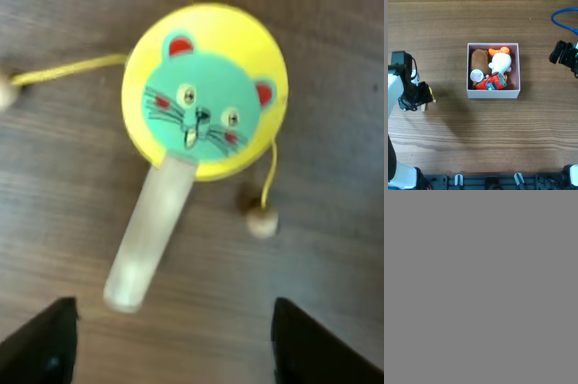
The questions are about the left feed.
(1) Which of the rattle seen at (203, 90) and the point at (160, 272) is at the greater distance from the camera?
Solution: point at (160, 272)
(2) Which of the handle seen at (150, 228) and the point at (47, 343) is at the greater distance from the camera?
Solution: handle seen at (150, 228)
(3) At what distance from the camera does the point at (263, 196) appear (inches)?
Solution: 5.0
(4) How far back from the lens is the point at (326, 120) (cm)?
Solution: 12.1
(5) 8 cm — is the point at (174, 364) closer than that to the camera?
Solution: Nope.
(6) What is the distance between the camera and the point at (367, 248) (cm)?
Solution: 15.0
